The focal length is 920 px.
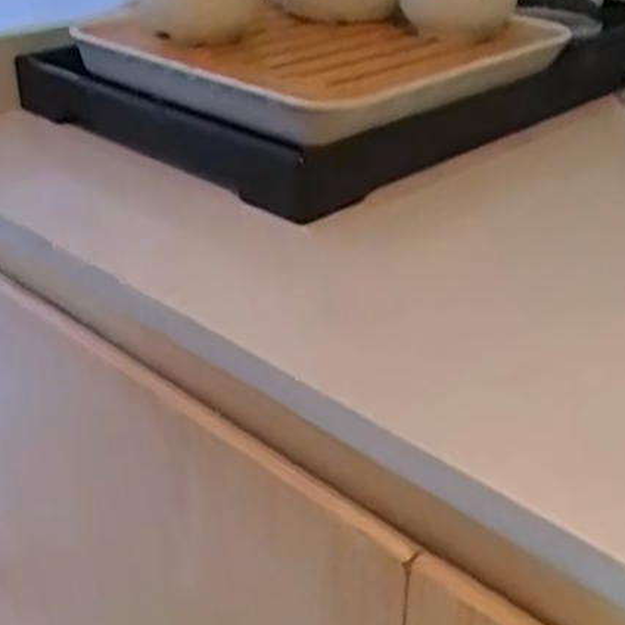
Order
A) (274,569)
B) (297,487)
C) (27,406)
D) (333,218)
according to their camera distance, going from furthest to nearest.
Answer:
1. (27,406)
2. (333,218)
3. (274,569)
4. (297,487)

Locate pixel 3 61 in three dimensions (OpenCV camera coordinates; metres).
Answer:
(-0.157, -0.128, 0.477)

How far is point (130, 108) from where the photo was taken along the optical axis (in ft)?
1.516

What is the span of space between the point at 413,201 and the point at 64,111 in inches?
7.51

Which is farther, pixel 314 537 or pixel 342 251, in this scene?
pixel 342 251

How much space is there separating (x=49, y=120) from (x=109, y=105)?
47 millimetres

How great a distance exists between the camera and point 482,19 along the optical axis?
0.489 meters

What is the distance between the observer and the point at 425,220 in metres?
0.450

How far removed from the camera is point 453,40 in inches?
19.36

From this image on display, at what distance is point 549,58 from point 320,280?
0.175 metres

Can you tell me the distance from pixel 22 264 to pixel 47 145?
0.337 ft

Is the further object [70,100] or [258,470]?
[70,100]

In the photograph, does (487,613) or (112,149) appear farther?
(112,149)

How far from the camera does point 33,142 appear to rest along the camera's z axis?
494mm

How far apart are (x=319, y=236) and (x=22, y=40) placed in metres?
0.198

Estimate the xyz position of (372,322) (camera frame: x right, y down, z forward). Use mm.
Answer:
(32, 5, 486)

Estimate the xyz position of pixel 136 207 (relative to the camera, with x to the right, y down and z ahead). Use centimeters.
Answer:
(-7.7, -4.6, 40.6)

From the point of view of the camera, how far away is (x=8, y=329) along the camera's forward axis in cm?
47.7

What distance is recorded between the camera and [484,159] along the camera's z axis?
0.460 metres

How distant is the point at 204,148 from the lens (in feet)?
1.440

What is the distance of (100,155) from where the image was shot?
469 mm

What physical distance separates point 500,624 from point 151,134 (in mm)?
303

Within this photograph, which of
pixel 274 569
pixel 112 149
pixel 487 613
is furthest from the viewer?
pixel 112 149
